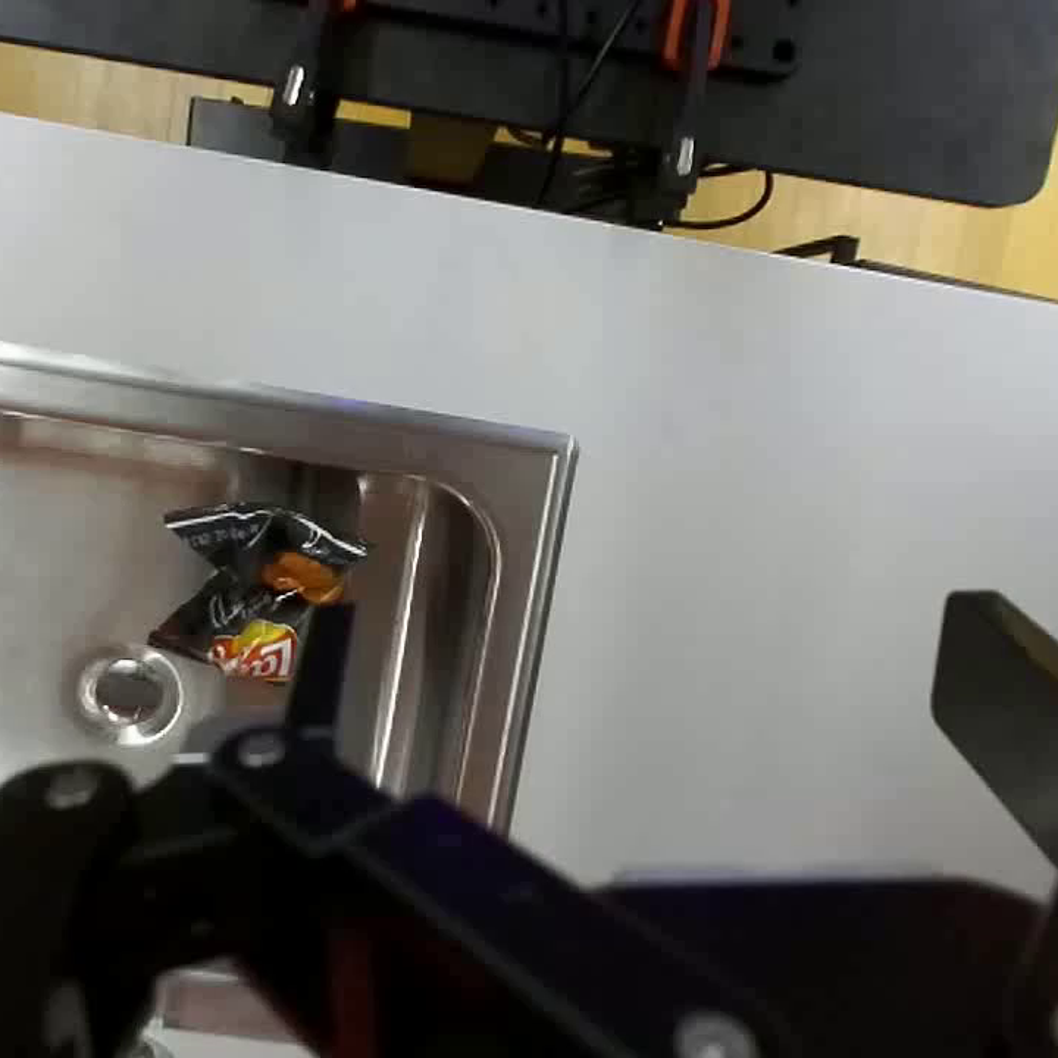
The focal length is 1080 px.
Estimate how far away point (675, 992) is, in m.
0.073
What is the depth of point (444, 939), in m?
0.082
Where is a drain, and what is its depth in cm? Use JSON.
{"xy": [127, 681], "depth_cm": 67.8}
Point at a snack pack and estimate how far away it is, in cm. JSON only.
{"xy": [271, 548], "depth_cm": 63.5}
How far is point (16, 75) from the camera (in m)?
1.351
